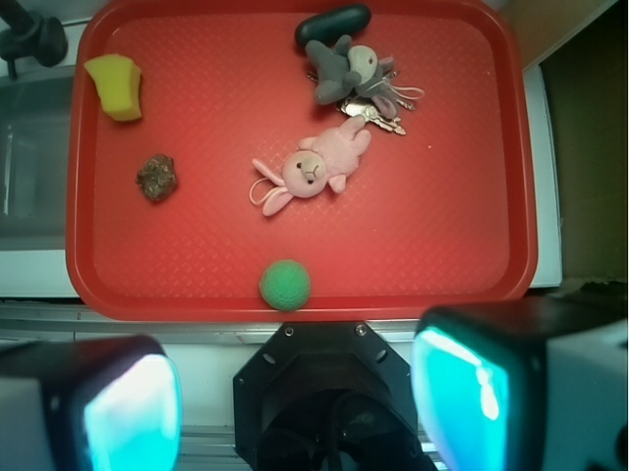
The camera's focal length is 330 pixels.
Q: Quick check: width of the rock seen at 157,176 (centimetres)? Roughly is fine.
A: 4 cm
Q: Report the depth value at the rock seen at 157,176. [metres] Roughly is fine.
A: 0.28 m
